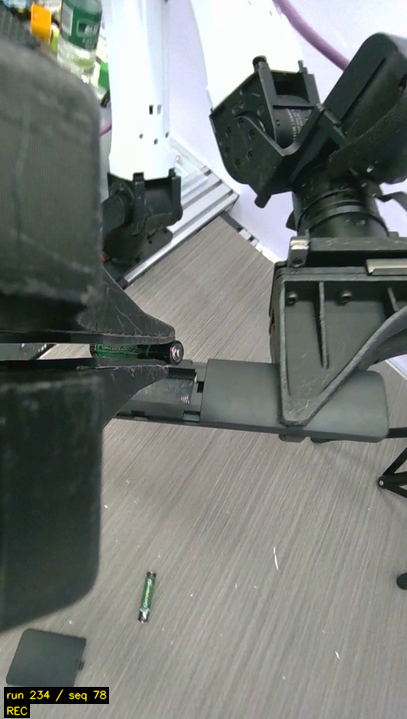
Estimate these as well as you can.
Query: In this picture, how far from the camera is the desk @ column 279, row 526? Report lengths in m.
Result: 0.462 m
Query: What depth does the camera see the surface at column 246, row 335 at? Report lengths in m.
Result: 0.580 m
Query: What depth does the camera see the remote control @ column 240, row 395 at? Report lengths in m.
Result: 0.193 m
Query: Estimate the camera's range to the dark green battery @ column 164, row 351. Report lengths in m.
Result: 0.136 m
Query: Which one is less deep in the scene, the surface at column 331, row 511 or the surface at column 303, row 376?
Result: the surface at column 303, row 376
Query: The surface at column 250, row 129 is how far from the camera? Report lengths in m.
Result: 0.266 m
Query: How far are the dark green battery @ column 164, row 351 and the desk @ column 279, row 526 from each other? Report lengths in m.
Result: 0.405 m
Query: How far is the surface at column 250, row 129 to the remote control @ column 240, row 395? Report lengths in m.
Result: 0.202 m
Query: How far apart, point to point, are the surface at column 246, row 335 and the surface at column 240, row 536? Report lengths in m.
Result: 0.289 m
